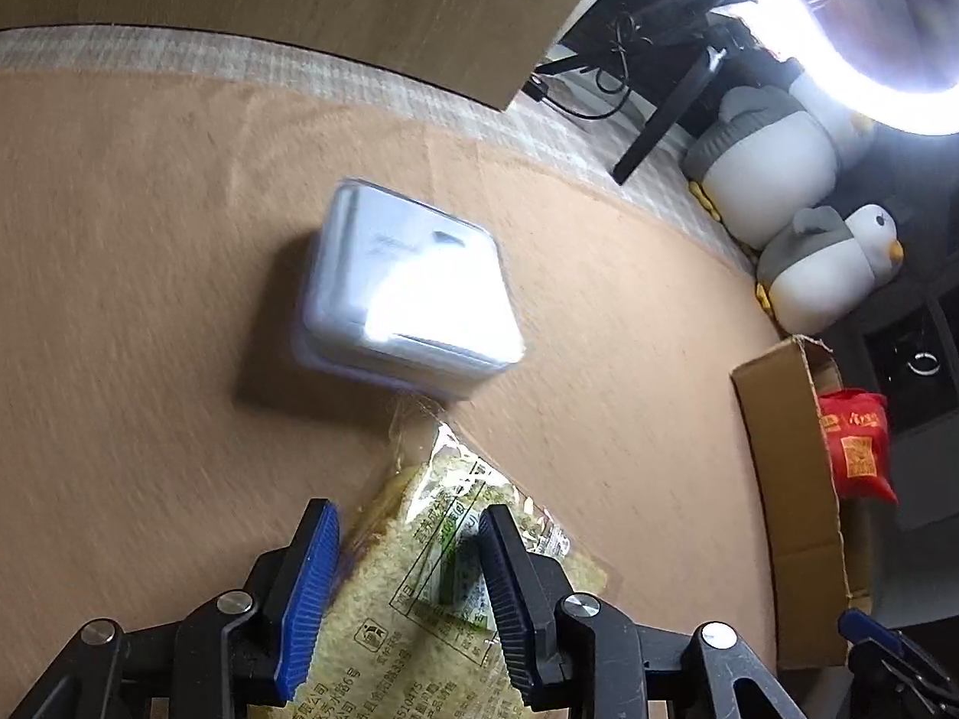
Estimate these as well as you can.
1. I'm about to grab the white lidded tin at (x=407, y=290). How wide is it? In inches, please. Roughly is fine.
About 3 inches.
2. In this picture, how far from the camera is the yellow noodle packet at (x=407, y=710)? In inches, please. Roughly is fine.
About 4 inches.
